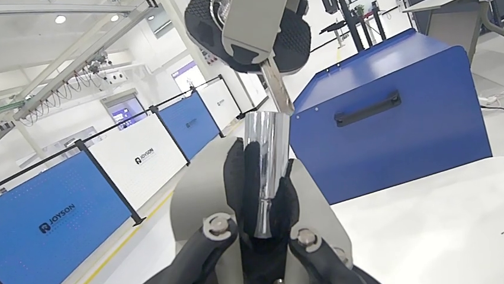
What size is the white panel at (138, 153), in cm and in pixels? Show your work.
Real size ≈ 94.0 cm
Opposite edges: (121, 130), (162, 186)
Size in pixels = sqrt((162 - 121)^2 + (186 - 130)^2) = 69 px
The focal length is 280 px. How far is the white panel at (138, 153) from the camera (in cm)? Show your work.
Distance from the camera = focal length * real size / size in pixels = 280 * 94.0 / 69 = 381.4 cm
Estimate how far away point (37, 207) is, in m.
2.600
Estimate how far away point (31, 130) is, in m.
4.887
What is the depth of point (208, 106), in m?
5.650
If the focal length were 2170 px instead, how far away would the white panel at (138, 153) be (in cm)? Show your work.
Distance from the camera = focal length * real size / size in pixels = 2170 * 94.0 / 69 = 2956.2 cm
